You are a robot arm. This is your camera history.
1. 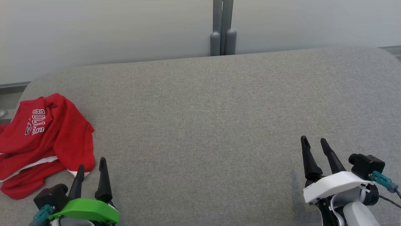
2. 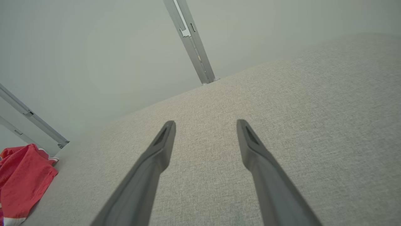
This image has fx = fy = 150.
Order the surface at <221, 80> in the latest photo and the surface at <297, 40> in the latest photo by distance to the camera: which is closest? the surface at <221, 80> in the latest photo
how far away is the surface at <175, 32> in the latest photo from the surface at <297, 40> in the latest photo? 526 mm
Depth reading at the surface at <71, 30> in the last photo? 635 mm
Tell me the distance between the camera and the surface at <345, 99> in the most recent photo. 215 mm
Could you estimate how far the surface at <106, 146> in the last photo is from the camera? 389 mm
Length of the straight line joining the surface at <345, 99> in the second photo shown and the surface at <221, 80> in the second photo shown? 281 mm
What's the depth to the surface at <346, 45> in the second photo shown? 329 mm
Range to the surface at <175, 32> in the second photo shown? 649 mm
